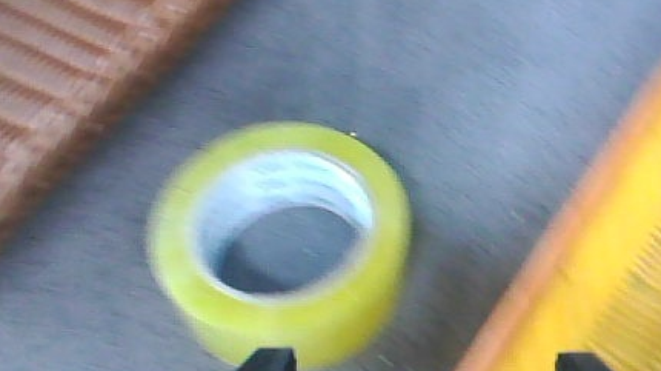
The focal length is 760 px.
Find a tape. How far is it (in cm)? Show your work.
Position in the image: (271, 168)
Opposite edges: (147, 235), (407, 252)
Size in pixels = √((407 − 147)² + (252 − 235)²) = 261 px
Actual size ≈ 11.5 cm
Distance = focal length × actual size ÷ size in pixels = 760 × 11.5 ÷ 261 = 33.5 cm
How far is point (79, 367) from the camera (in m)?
0.353
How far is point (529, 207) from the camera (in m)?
0.413
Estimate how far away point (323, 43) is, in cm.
45.0
